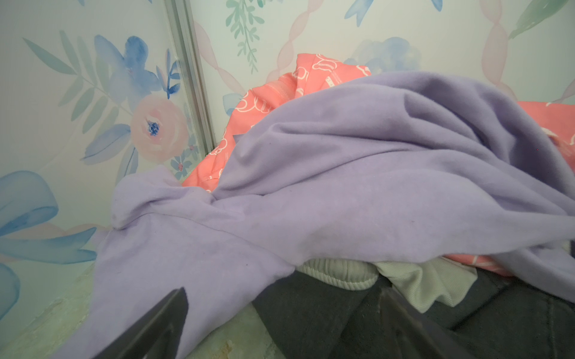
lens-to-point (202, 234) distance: 18.6 centimeters
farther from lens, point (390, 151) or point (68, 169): Point (68, 169)
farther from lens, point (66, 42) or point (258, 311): Point (66, 42)
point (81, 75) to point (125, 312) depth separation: 8.1 centimeters
